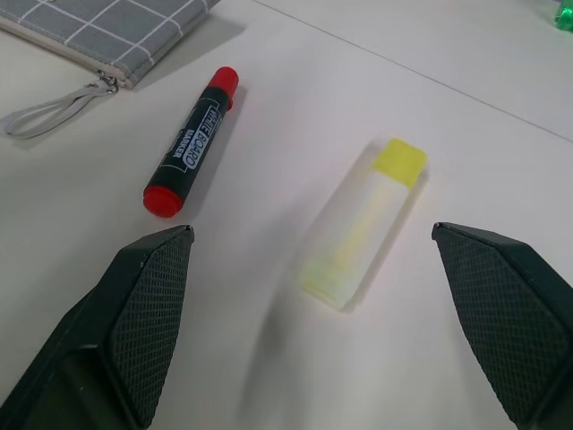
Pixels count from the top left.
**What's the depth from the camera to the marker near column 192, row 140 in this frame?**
It's 176 mm away.

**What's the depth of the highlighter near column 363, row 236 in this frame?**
It's 174 mm away.

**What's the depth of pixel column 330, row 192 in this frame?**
It's 196 mm away.

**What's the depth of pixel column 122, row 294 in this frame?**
It's 62 mm away.

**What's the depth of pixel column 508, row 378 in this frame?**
It's 69 mm away.

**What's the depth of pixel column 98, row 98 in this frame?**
It's 211 mm away.

